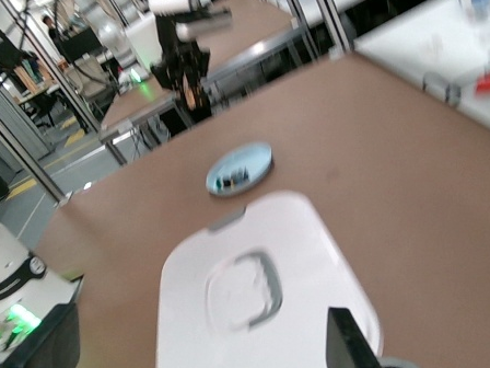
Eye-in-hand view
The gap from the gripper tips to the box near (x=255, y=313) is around thirty-three centimetres.
